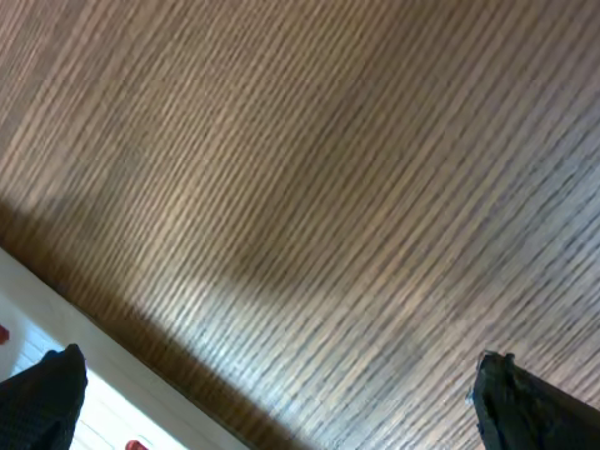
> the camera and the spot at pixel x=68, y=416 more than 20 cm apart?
nope
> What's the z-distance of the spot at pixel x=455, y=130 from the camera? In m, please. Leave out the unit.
0.109
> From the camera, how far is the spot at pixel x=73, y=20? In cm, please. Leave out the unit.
12.3
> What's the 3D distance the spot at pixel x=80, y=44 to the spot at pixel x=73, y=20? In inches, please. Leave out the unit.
0.3
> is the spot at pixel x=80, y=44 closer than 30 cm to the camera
yep
